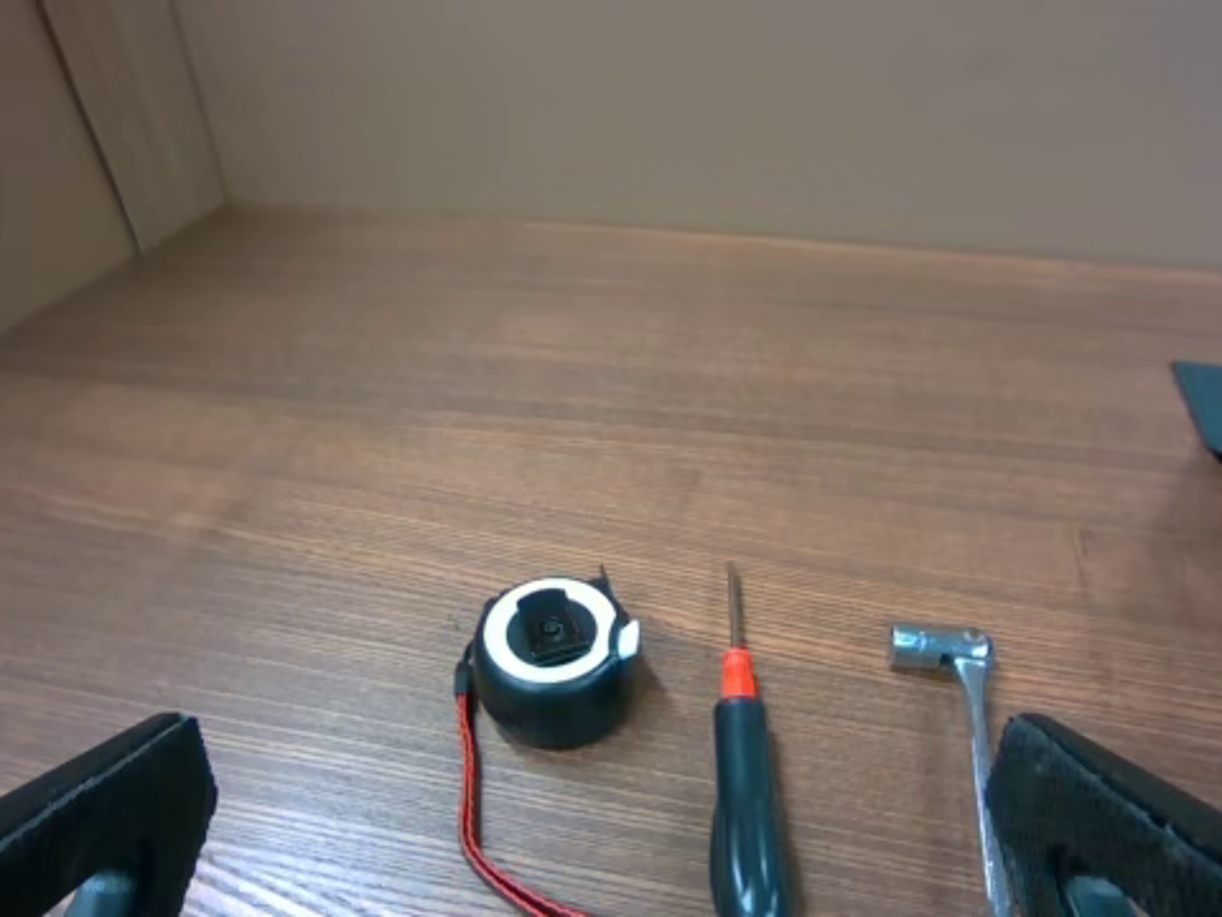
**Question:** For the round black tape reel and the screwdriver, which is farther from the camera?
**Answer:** The round black tape reel.

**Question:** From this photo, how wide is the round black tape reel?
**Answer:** 2.0 in.

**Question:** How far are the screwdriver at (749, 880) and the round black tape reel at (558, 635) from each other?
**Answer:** 3.7 in.

